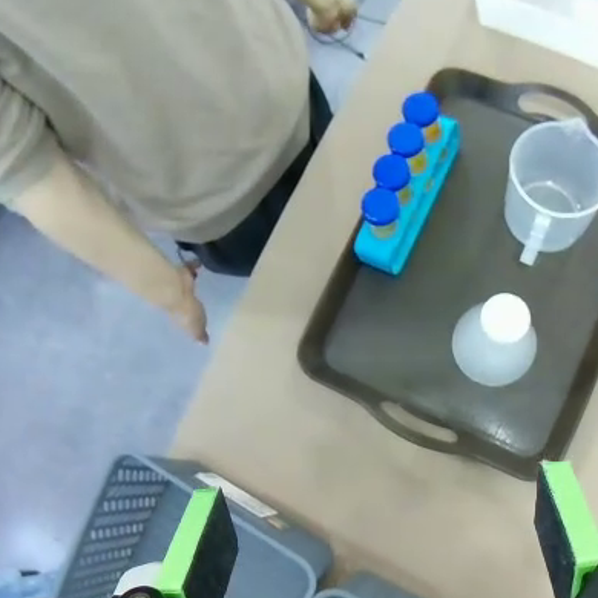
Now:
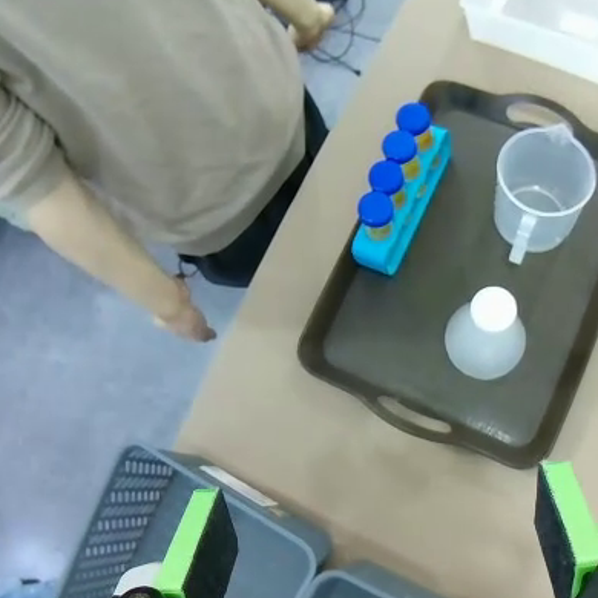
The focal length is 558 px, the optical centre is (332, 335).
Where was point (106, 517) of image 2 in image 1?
[100, 526]
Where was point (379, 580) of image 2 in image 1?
[381, 596]
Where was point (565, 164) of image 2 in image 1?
[580, 161]
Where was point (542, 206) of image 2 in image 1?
[555, 204]
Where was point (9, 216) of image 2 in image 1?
[7, 202]
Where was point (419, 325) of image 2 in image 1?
[425, 328]
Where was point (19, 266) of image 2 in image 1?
[17, 253]
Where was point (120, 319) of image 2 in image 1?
[119, 307]
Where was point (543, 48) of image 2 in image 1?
[557, 36]
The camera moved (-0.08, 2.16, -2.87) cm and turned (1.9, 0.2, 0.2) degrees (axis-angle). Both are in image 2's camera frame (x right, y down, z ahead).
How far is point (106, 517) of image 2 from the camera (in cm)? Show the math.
In image 1: (100, 526)
Lens distortion: too large to triangulate
Depth by eye ≈ 52.9 cm
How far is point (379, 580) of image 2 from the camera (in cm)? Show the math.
In image 1: (381, 596)
Lens distortion: too large to triangulate
Depth by eye ≈ 47.9 cm
